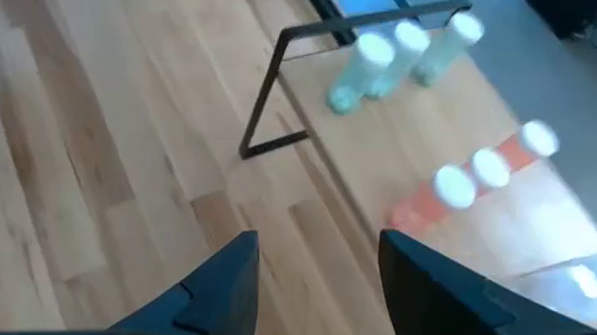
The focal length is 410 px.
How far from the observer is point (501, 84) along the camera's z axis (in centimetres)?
210.8

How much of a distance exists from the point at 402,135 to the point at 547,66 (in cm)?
244.6

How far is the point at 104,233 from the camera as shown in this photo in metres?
0.358

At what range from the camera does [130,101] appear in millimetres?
426

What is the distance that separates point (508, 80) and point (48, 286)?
2.303m

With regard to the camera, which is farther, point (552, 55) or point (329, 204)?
point (552, 55)

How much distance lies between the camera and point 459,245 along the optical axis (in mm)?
293

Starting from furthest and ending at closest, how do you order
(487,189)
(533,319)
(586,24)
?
(586,24) > (487,189) > (533,319)

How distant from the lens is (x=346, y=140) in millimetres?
305

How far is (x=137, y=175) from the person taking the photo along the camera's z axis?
1.286ft

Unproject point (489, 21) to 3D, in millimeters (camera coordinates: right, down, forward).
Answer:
(1086, -828, 2345)

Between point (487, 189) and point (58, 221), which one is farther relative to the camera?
point (58, 221)

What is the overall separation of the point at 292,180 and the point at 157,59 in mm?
208

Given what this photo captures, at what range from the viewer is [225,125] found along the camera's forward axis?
450mm

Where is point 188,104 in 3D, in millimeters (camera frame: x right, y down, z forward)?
(-122, -70, 447)

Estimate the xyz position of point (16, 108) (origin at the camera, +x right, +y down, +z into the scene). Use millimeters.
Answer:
(-273, -58, 384)

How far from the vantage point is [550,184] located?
353mm

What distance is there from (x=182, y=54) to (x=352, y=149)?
275 mm

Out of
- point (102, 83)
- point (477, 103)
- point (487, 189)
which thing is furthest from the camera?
point (102, 83)

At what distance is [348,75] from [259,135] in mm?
194

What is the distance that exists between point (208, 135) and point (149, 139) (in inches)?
2.40

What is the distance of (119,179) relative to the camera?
0.384 meters

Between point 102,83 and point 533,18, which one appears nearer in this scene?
point 102,83
